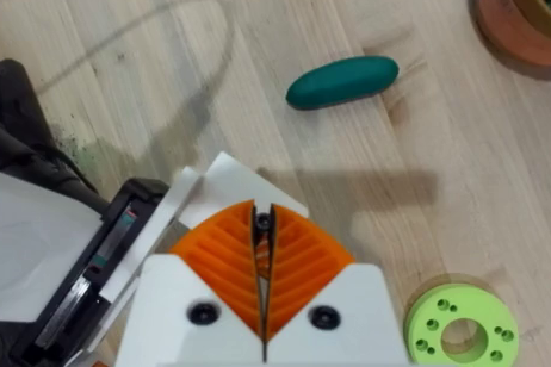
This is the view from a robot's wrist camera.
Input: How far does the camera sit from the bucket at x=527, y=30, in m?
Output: 0.301 metres
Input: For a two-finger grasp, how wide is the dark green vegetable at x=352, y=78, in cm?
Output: 3.2 centimetres
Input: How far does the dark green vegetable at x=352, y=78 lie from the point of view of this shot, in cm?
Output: 35.0 centimetres
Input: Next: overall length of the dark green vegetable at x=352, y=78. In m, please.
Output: 0.091 metres
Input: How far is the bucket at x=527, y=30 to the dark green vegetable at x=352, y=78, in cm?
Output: 12.2 centimetres
